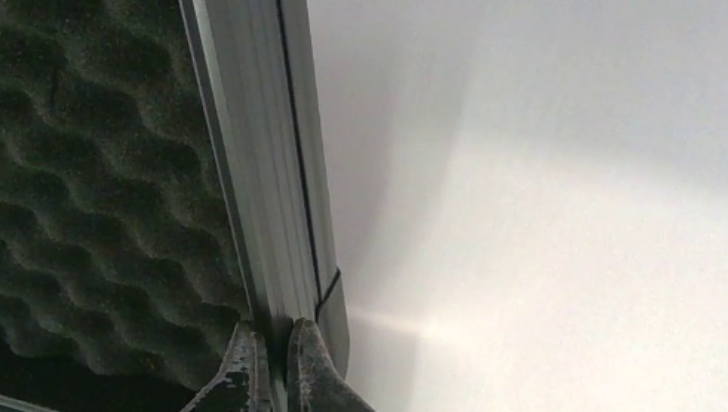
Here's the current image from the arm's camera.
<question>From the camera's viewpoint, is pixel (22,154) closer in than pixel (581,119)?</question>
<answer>yes</answer>
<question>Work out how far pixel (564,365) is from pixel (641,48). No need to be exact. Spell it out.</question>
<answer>ten centimetres</answer>
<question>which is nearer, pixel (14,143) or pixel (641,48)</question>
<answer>pixel (14,143)</answer>
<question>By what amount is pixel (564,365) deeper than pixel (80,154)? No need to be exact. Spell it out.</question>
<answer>five centimetres</answer>
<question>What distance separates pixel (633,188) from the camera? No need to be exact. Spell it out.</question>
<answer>twenty centimetres</answer>
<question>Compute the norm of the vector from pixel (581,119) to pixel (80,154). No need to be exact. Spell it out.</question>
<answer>fifteen centimetres</answer>
